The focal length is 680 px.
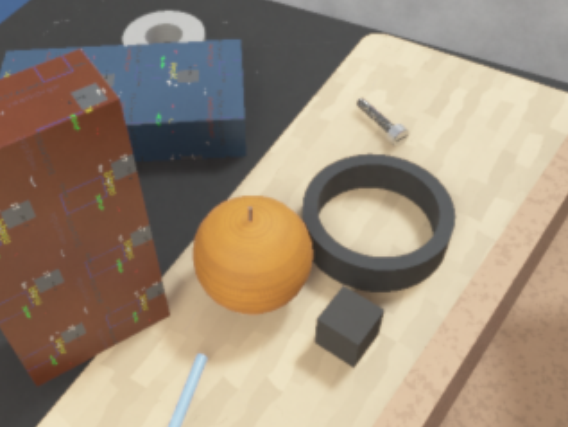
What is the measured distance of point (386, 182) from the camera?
0.47 meters

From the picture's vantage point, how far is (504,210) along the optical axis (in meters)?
0.46

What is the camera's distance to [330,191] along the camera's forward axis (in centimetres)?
45.6

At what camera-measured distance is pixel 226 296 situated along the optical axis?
1.217 ft

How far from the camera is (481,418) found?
0.36 metres

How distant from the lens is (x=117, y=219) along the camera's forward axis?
320 millimetres

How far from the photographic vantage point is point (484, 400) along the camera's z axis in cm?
37.1

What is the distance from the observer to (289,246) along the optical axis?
36.9cm

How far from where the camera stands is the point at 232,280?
1.195 ft
